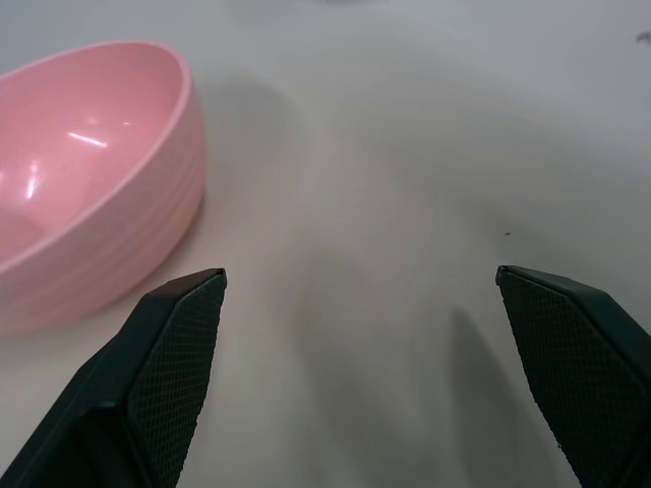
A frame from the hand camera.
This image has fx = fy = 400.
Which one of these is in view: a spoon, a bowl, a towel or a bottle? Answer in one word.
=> Bowl
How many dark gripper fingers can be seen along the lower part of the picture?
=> There are two dark gripper fingers.
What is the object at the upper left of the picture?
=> A pink bowl
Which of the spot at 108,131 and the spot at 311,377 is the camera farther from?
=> the spot at 108,131
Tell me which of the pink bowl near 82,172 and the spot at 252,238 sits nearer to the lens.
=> the spot at 252,238
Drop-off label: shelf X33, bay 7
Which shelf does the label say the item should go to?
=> The label says it should go to shelf X33.
